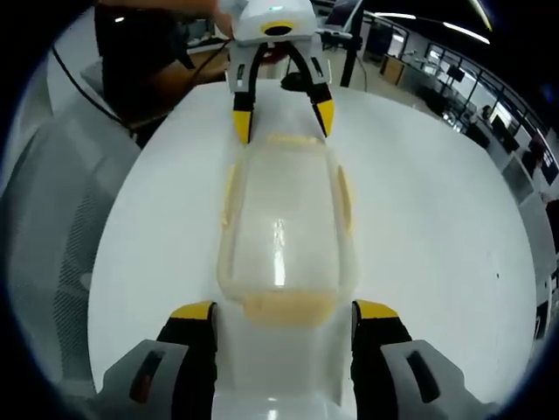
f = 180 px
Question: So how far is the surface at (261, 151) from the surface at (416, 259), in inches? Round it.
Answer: 8

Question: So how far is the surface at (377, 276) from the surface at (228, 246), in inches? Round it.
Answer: 5

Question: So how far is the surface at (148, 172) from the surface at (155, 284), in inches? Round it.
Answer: 6

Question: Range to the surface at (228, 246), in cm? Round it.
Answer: 15

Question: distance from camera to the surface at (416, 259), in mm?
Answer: 151

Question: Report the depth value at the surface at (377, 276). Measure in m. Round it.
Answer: 0.14

